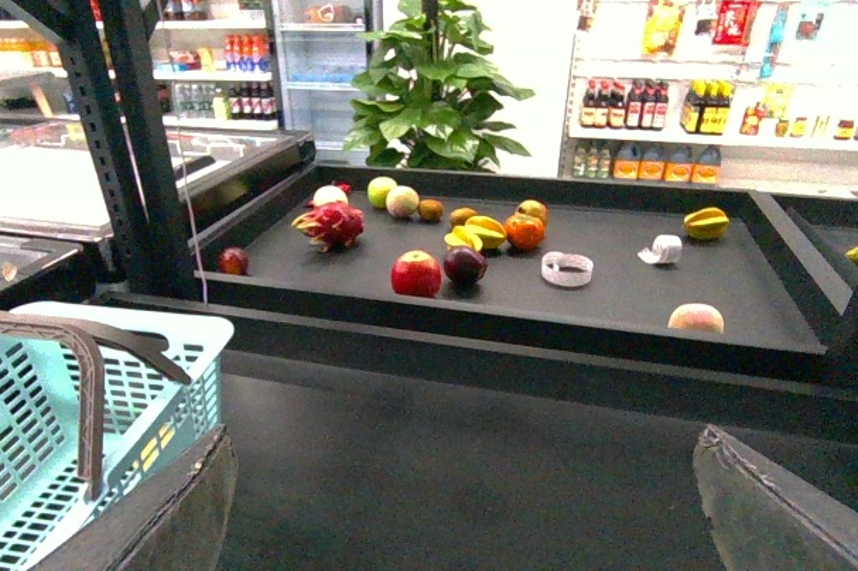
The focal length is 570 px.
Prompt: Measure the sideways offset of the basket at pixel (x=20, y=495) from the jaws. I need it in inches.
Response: Estimate: 1.9 in left.

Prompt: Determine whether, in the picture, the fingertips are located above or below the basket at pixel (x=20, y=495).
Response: In the picture, the fingertips are above the basket at pixel (x=20, y=495).

